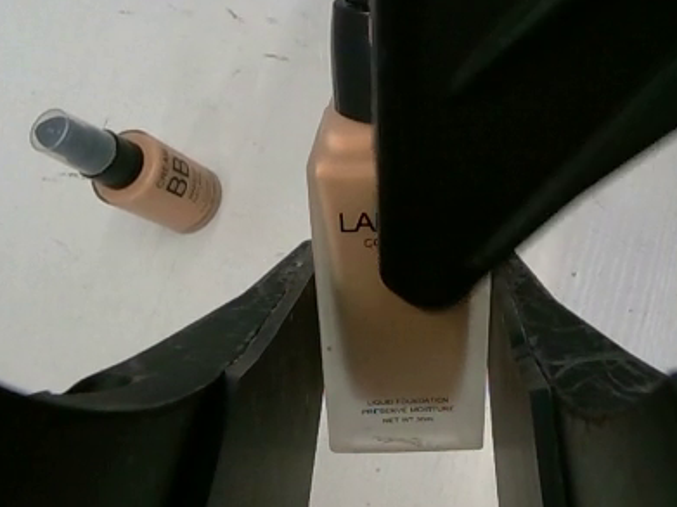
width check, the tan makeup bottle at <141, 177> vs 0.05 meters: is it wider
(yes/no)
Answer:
No
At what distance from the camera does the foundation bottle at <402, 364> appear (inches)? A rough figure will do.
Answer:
Around 5 inches.
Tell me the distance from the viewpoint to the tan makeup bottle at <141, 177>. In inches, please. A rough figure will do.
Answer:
The depth is 12 inches.
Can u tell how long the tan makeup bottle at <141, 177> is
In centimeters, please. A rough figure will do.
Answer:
9 centimeters.
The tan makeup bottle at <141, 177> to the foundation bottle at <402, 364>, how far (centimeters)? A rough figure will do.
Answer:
Looks like 22 centimeters.
